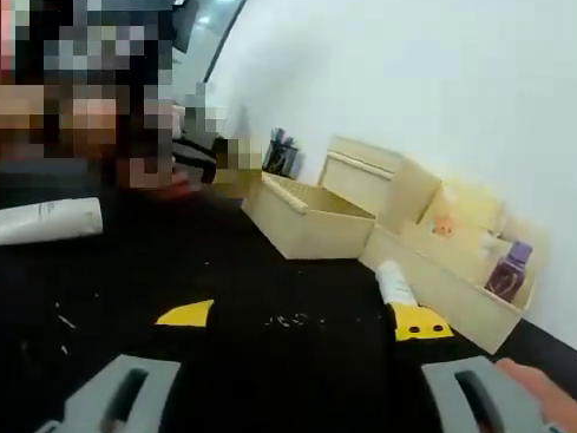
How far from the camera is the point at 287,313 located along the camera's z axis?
16.9 centimetres

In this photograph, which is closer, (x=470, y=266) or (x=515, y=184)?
(x=470, y=266)

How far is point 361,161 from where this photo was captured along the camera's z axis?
1.071 feet

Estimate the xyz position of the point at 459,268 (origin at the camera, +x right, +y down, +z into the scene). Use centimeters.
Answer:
(21.3, 7.2, 25.7)

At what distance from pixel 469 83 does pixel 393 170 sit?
32.5cm

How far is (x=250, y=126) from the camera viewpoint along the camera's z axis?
44.63 inches

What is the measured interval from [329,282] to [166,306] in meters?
0.153

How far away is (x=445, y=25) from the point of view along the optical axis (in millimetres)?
375

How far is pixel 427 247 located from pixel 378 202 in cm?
9.7

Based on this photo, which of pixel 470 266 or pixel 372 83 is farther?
pixel 372 83

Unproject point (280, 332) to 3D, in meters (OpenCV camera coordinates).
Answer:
(-0.006, 0.074, 0.148)

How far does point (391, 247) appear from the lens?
277 mm

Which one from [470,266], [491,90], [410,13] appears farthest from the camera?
[410,13]

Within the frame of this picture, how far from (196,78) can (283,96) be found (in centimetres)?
180.0

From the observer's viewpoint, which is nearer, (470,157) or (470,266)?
(470,266)

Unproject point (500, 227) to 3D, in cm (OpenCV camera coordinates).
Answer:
(29.6, 2.5, 25.7)

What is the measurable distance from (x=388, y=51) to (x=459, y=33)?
21.2 centimetres

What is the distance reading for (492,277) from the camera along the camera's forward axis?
19.6 cm

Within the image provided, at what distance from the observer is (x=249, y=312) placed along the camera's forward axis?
0.157m

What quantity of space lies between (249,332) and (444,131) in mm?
492

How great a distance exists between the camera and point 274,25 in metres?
1.152

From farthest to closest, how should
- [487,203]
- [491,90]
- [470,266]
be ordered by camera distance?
[491,90] → [487,203] → [470,266]

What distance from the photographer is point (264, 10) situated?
1.345 meters
